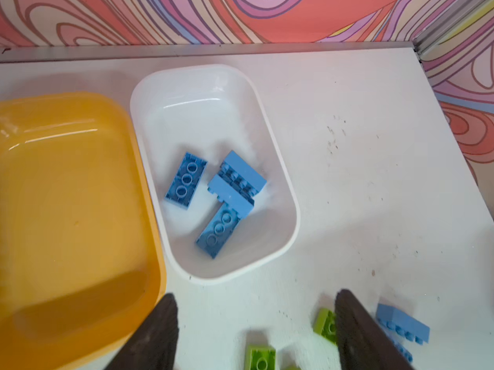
Query: Which direction on screen, down or up, brings the blue brick at <189, 173> to the yellow tub at <53, 266>? Answer in JSON.
Result: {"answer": "down"}
Query: The yellow tub at <53, 266>: which way does the blue brick at <189, 173> have to move to get there, right or left? Answer in JSON.
Result: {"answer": "left"}
Query: If the gripper were moved 7 centimeters forward, would its fingertips stop short of the yellow tub at <53, 266>? Answer in JSON.
Result: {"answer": true}
